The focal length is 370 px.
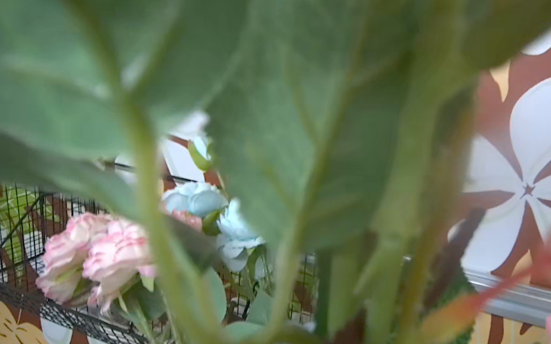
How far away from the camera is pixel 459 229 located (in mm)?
113

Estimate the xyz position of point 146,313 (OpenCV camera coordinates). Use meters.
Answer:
(-0.086, 0.091, 0.287)

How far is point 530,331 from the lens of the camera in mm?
389

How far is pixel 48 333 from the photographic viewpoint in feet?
2.536

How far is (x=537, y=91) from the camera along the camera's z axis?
0.349 meters

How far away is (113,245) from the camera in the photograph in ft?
0.824

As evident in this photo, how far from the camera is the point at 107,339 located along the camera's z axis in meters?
0.476

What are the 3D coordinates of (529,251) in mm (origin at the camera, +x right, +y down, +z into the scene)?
(284, 84, 376)

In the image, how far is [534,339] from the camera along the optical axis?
1.274 ft

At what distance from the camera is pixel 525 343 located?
1.290ft

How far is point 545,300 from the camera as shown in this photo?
0.358m
